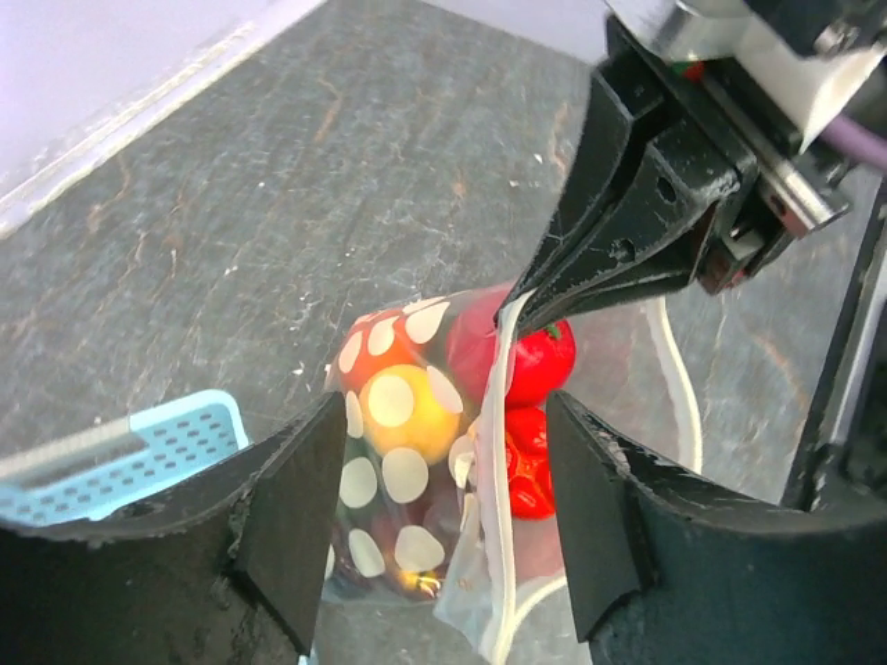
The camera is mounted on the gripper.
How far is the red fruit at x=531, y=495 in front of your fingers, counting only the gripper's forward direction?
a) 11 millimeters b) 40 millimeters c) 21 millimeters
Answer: b
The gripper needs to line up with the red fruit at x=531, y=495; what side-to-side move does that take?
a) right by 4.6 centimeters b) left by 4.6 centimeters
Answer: a
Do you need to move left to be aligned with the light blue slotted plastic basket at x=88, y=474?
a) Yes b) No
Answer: a
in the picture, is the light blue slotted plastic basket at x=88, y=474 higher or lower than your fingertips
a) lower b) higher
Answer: a
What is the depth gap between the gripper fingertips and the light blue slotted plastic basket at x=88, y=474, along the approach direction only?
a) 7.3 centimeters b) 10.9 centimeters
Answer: a
